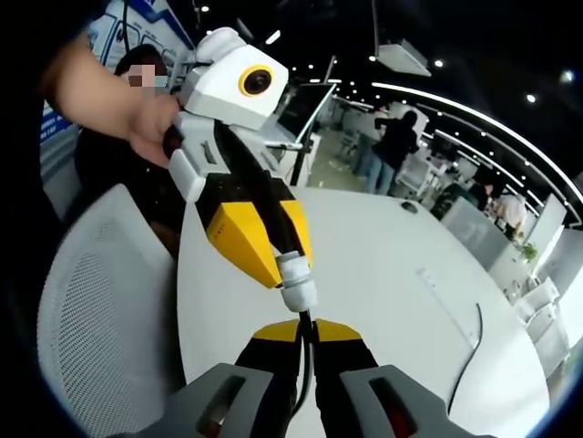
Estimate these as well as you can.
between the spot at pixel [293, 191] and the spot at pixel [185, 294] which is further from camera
the spot at pixel [293, 191]
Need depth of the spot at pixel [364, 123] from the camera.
about 416.0 cm
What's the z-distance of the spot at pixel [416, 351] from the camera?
about 26.4 cm
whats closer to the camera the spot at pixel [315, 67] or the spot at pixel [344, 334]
the spot at pixel [344, 334]
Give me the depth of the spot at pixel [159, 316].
about 21.8 cm
